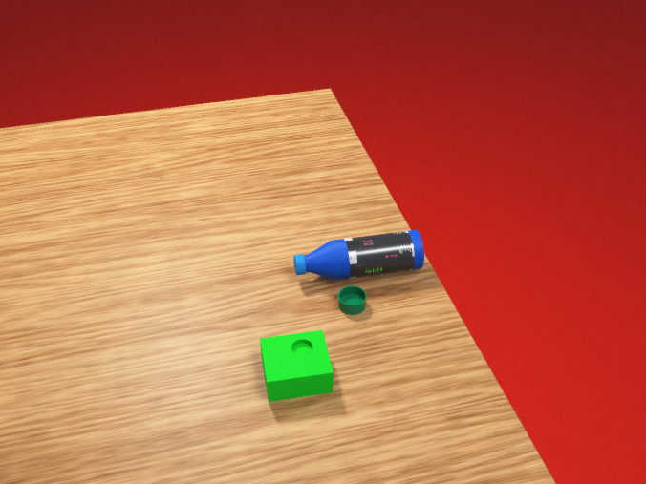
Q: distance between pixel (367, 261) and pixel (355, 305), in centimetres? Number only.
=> 7
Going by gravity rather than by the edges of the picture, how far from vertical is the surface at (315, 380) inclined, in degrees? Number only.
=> 1
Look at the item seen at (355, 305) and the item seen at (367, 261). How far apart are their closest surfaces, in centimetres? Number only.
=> 2
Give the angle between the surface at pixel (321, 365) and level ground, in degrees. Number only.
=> 0
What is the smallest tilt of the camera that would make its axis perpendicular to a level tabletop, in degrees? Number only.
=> 51
